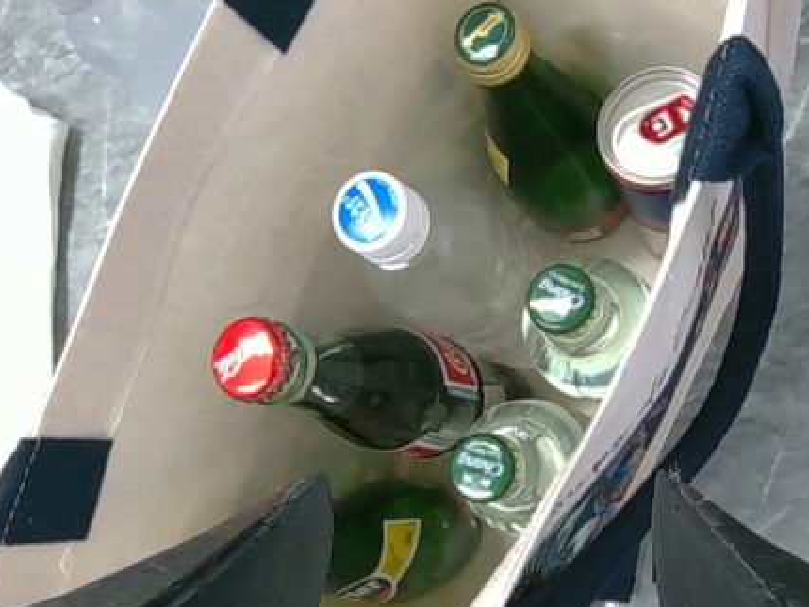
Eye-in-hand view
the blue-capped bottle located at (447, 264) distance along gripper axis (centimetres) = 15.2
the red-capped dark bottle located at (393, 389) forward distance from tips along the gripper's pointing direction (centimetres) = 11.3
the can left-right relation to gripper = right
the navy handle located at (732, 144) offset from the fingertips along pointing direction (centimetres) = 8.5
the blue-capped bottle located at (447, 264) left/right of gripper = left
the navy handle located at (732, 144) lateral offset from jaws (centimetres; use signs: + is right) = 5.9
the red-capped dark bottle located at (393, 389) L/R of the fingertips = left
